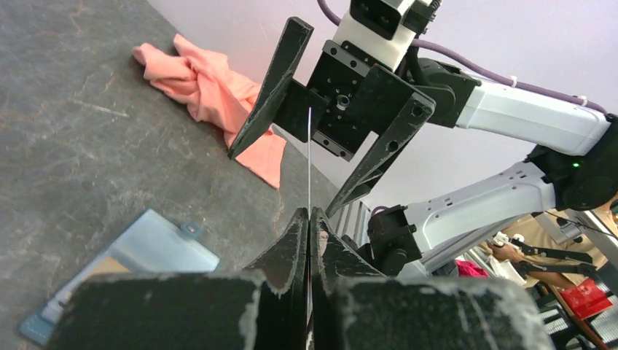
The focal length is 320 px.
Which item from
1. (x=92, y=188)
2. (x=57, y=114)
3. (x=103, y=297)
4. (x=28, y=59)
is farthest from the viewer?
(x=28, y=59)

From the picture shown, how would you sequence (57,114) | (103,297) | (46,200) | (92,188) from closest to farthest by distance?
(103,297)
(46,200)
(92,188)
(57,114)

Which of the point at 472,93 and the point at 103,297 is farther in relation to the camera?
the point at 472,93

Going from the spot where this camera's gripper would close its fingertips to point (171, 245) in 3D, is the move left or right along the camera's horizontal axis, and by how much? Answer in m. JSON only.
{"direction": "left", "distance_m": 0.148}

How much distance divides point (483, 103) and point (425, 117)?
0.484 ft

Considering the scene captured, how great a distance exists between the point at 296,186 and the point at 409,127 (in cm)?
41.7

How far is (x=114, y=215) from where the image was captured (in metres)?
0.322

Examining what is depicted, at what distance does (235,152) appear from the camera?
0.841ft

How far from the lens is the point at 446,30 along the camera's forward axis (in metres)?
0.631

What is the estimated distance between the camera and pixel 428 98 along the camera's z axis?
241 mm

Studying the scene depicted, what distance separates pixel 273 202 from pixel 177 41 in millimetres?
386

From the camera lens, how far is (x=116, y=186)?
345 millimetres

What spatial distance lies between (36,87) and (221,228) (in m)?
0.264

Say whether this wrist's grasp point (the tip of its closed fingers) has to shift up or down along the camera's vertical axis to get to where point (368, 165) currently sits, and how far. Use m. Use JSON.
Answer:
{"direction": "up", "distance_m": 0.027}

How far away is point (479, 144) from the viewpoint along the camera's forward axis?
709 millimetres

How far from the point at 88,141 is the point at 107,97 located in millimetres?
97

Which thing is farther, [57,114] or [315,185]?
[315,185]

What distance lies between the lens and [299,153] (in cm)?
75.1

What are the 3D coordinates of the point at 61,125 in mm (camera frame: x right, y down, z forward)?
(-280, -56, 346)

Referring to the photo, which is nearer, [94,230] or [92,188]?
[94,230]

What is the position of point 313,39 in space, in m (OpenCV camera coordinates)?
(-0.002, -0.304, 0.698)

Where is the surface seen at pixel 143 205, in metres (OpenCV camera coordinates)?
(-0.194, 0.033, 0.356)

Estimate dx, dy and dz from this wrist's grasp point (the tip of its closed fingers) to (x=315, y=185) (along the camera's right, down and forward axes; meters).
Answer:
(0.005, 0.003, 0.557)

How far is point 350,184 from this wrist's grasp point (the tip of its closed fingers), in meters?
0.099

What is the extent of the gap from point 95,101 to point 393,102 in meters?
0.379

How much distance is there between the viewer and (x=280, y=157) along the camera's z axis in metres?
0.652

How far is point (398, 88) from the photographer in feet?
0.830
